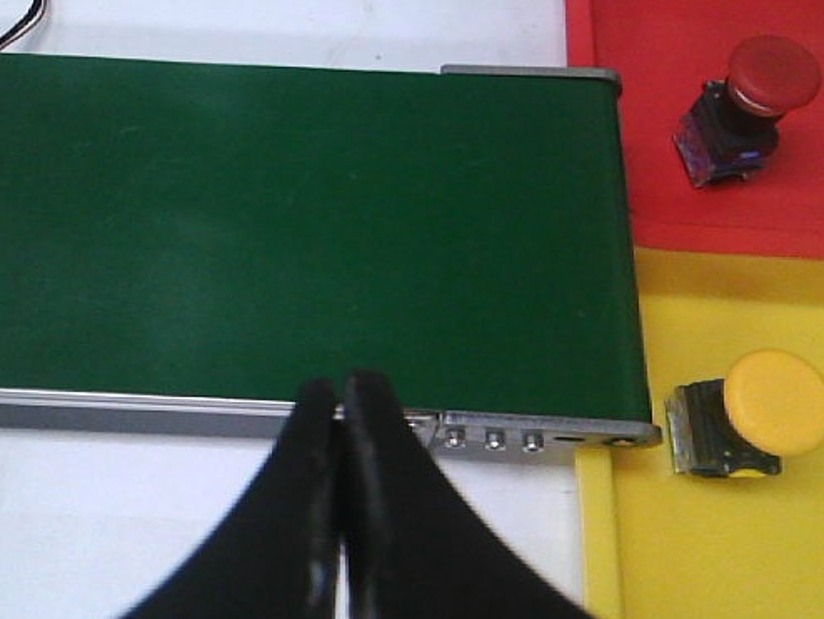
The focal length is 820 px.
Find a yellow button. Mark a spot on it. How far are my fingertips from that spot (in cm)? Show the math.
Where the fingertips would meet: at (360, 443), depth ≈ 11.7 cm
Yellow button: at (776, 396), depth ≈ 29.4 cm
Ahead = object depth - fingertip depth = 29.4 - 11.7 = 17.7 cm
Right of the fingertips ≈ 15.2 cm
Down from the fingertips ≈ 3.1 cm
Straight-line distance = sqrt(ahead^2 + right^2 + down^2) = sqrt(17.7^2 + 15.2^2 + 3.1^2) = 23.5 cm
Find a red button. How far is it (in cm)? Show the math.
Location: (773, 74)
Edge pixels: (728, 75), (819, 75)
Apparent span = 819 - 728 = 91 px
Real span ≈ 3.7 cm
Distance = focal length * real span / apparent span = 820 * 3.7 / 91 = 33.3 cm
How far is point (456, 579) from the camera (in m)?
0.067
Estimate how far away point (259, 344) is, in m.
0.309
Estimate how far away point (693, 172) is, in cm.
41.2
